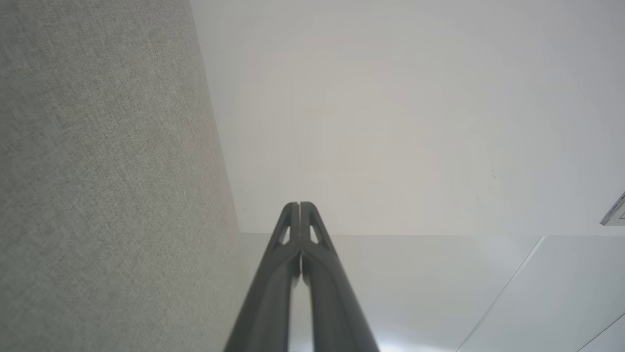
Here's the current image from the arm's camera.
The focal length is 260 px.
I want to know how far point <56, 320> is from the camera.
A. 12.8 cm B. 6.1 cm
A
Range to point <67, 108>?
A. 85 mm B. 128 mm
B
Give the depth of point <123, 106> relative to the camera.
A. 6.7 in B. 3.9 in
A
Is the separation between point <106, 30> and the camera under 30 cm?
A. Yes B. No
A
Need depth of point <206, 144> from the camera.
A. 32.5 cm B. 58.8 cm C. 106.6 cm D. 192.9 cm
A
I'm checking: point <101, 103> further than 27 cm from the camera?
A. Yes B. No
B
